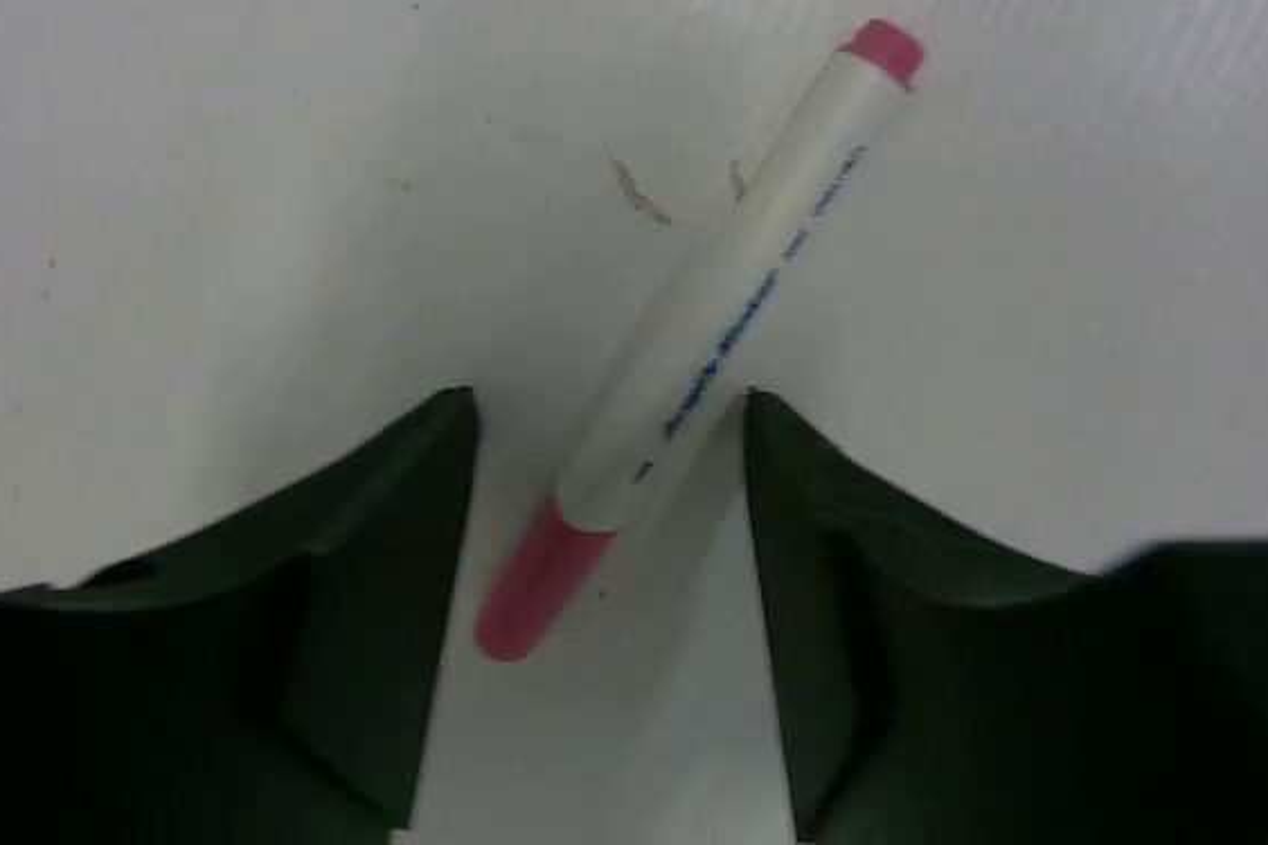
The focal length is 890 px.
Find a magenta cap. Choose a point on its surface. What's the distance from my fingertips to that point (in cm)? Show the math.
Where the fingertips would meet: pixel (603, 415), depth ≈ 14.9 cm
Magenta cap: pixel (877, 43), depth ≈ 13.2 cm
Ahead = object depth - fingertip depth = 13.2 - 14.9 = -1.7 cm
Right of the fingertips ≈ 4.2 cm
Down from the fingertips ≈ -5.8 cm
Distance = sqrt(ahead^2 + right^2 + down^2) = sqrt((-1.7)^2 + 4.2^2 + (-5.8)^2) = 7.4 cm
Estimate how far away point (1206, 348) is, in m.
0.14
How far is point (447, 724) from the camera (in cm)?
16.3
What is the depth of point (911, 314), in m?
0.14
